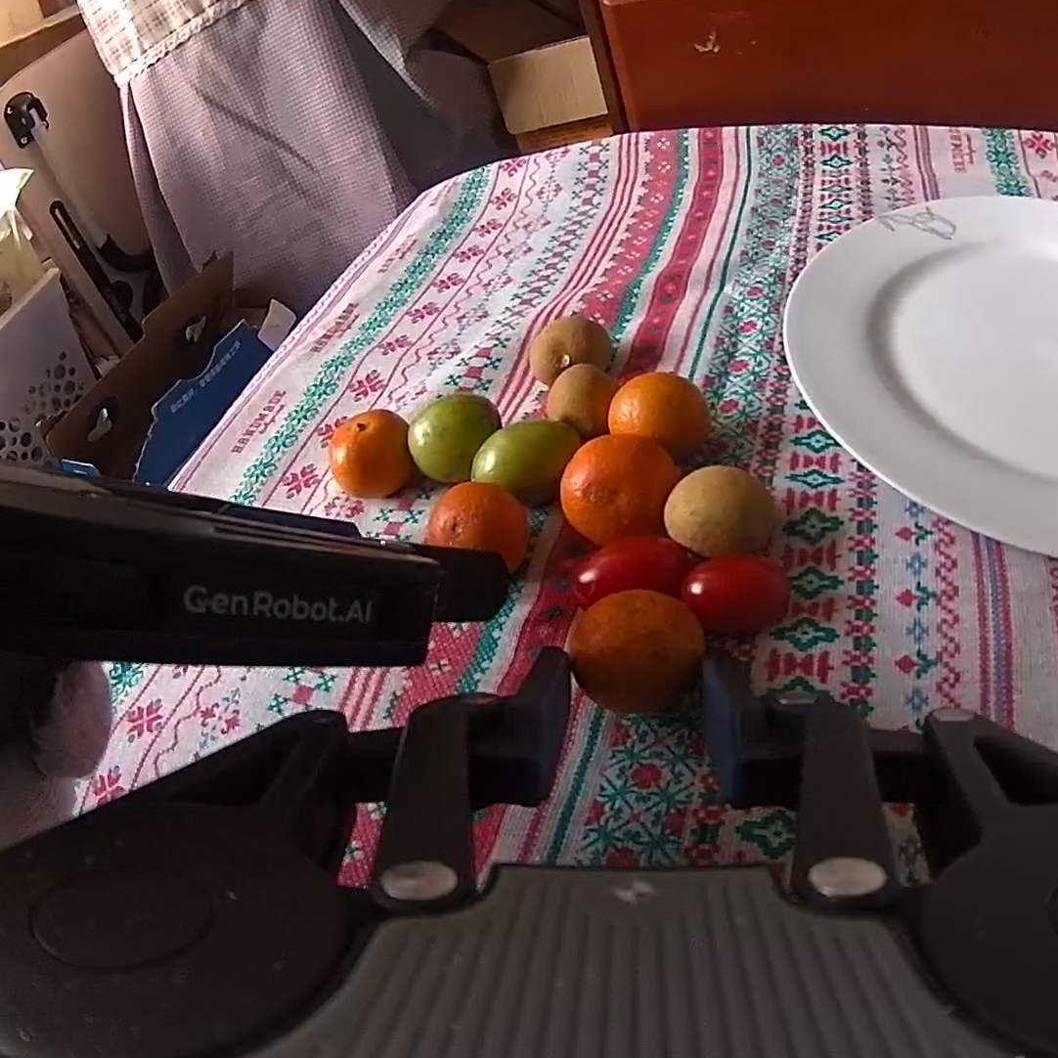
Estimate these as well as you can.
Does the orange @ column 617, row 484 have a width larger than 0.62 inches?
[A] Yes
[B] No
[A] Yes
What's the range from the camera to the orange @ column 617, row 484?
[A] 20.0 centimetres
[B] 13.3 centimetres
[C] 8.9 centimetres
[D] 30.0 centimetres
[A] 20.0 centimetres
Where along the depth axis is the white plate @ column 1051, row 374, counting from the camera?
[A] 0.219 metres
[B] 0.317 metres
[A] 0.219 metres
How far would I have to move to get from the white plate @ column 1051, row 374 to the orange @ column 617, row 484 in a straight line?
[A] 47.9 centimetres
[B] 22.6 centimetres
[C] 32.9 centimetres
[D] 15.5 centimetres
[D] 15.5 centimetres
